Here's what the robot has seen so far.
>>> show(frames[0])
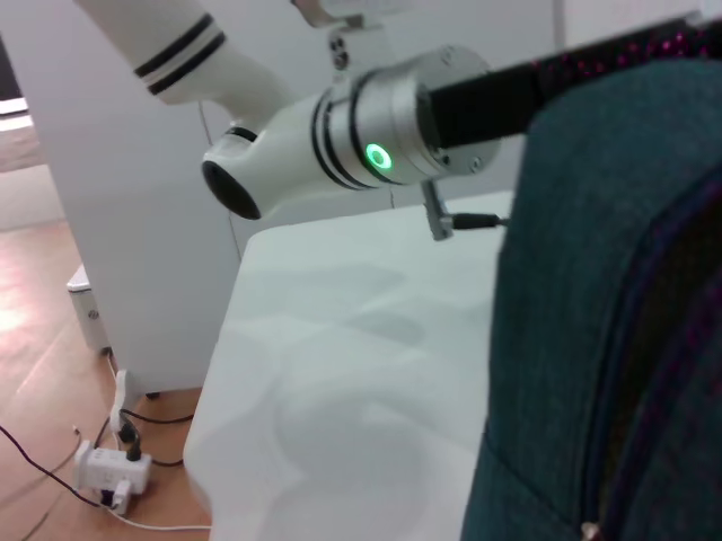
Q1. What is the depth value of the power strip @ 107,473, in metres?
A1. About 1.64 m

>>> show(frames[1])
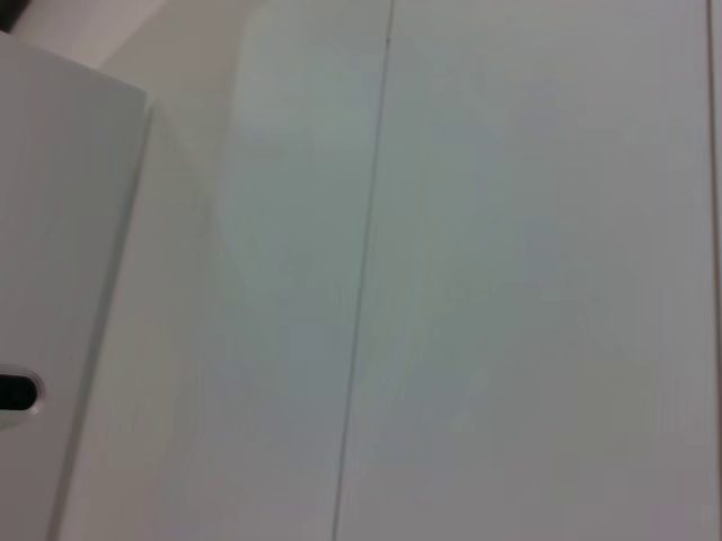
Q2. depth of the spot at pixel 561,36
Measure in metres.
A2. About 0.59 m

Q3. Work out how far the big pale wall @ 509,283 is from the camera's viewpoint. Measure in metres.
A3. About 0.57 m

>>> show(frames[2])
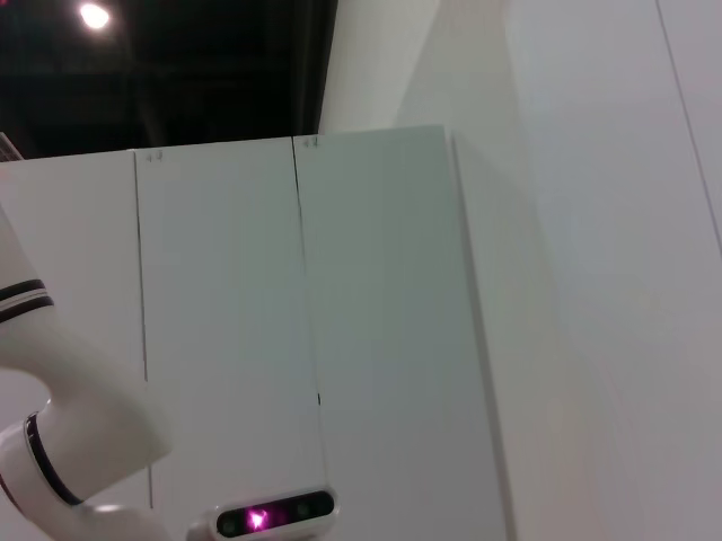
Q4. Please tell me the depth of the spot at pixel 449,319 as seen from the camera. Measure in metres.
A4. About 1.35 m

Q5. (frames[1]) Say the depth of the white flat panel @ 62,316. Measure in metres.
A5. About 1.19 m

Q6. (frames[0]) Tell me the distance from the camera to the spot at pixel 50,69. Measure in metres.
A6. About 1.56 m

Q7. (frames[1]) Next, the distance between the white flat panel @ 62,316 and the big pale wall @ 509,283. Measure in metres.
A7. About 0.90 m

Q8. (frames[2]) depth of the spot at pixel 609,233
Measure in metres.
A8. About 0.85 m

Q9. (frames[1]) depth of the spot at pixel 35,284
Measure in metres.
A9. About 1.18 m

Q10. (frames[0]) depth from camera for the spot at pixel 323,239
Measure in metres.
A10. About 0.68 m

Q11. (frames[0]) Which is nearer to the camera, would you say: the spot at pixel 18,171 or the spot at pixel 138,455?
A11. The spot at pixel 138,455

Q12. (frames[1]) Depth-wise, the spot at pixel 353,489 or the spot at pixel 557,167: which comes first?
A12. The spot at pixel 557,167

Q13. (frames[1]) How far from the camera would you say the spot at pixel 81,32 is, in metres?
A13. About 1.91 m

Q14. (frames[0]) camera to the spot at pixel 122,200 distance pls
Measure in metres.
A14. About 1.72 m

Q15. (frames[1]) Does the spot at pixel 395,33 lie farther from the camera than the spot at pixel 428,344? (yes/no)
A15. Yes

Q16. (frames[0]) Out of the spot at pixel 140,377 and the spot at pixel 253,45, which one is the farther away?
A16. The spot at pixel 140,377

